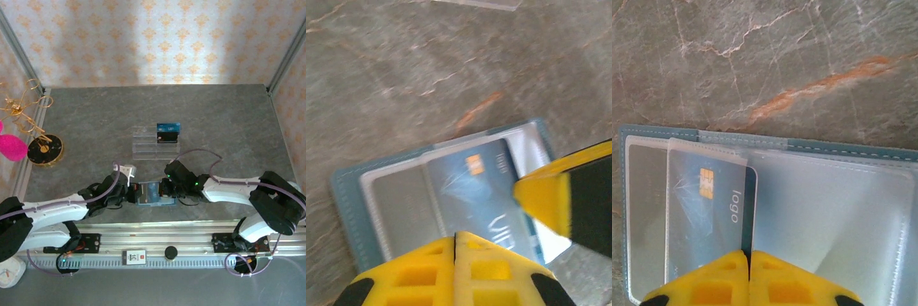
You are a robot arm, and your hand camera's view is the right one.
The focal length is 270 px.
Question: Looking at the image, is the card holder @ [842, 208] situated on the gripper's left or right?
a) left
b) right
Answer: b

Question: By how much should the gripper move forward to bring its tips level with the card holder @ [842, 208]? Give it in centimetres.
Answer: 0.6 cm.

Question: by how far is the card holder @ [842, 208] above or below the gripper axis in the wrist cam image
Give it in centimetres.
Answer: Up by 2.0 cm.

